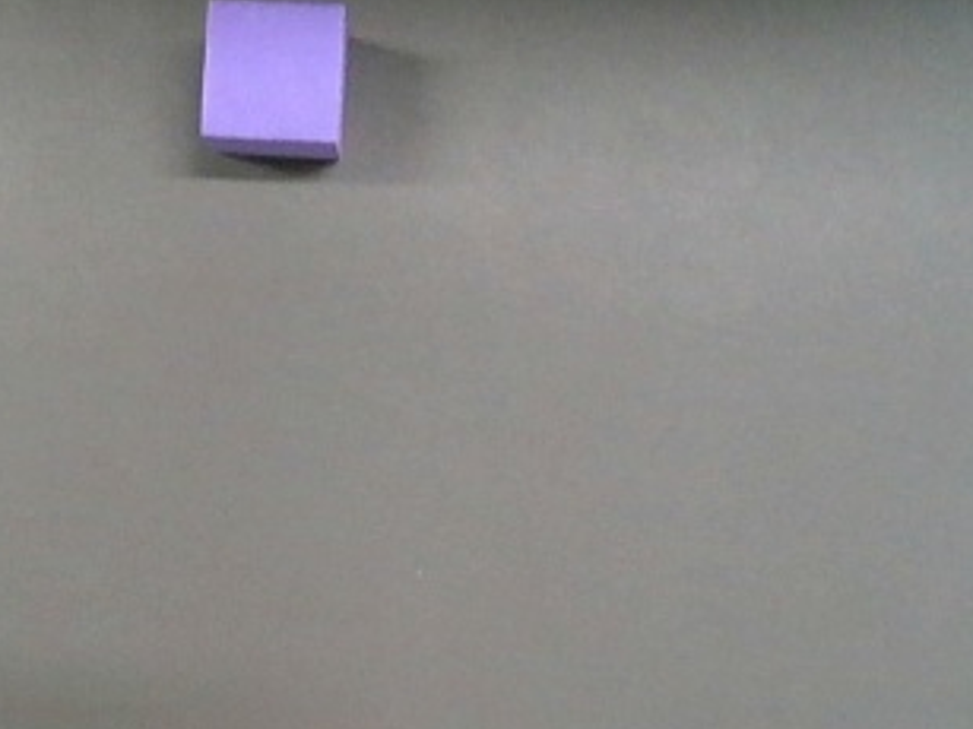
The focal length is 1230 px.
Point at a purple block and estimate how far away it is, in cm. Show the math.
Location: (274, 61)
Edges: (269, 157), (278, 2)
Size in the image = √((278 - 269)² + (157 - 2)²) = 155 px
Real size ≈ 6.6 cm
Depth = focal length × real size / size in the image = 1230 × 6.6 / 155 = 52.4 cm
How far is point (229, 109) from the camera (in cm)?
53.6
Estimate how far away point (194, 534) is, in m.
0.617
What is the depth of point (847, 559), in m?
0.604
